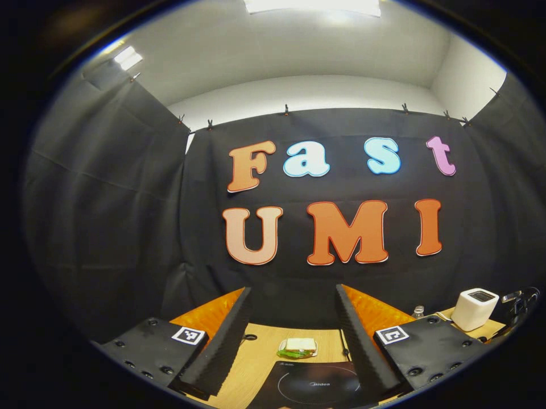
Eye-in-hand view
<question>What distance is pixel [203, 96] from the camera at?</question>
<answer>Around 219.8 centimeters.</answer>
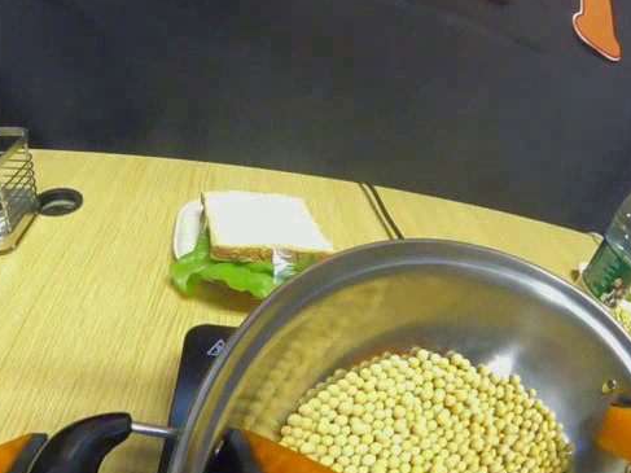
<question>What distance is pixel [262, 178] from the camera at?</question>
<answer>Around 62.6 centimeters.</answer>
